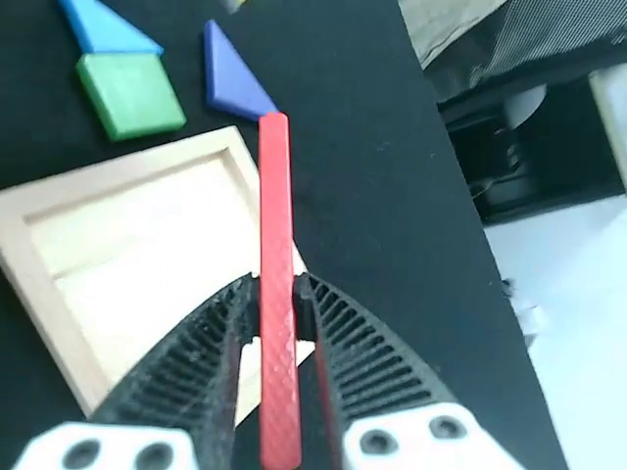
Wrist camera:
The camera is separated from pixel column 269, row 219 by 0.13 meters.
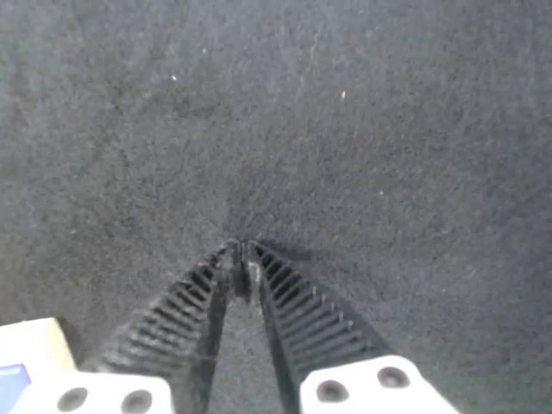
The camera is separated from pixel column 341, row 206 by 0.12 meters.
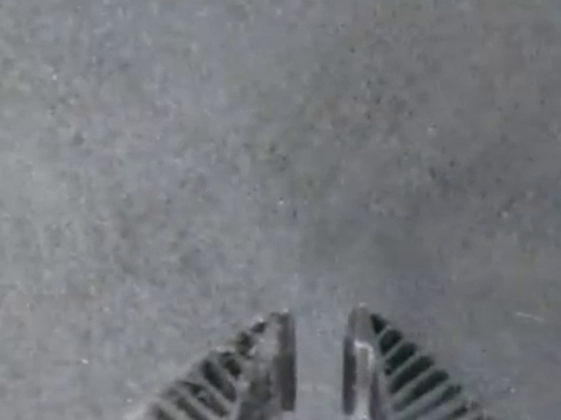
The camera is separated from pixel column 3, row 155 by 0.15 meters.
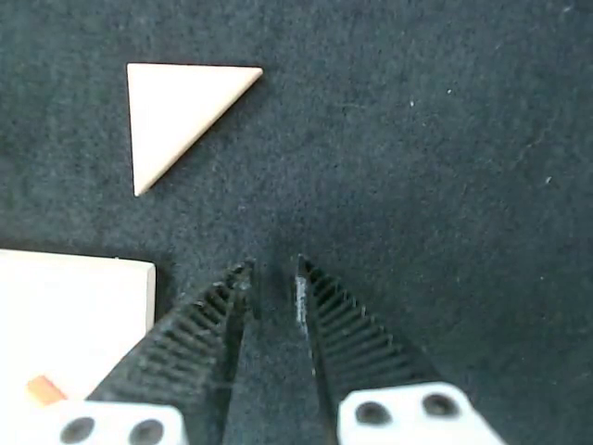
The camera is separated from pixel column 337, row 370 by 0.09 meters.
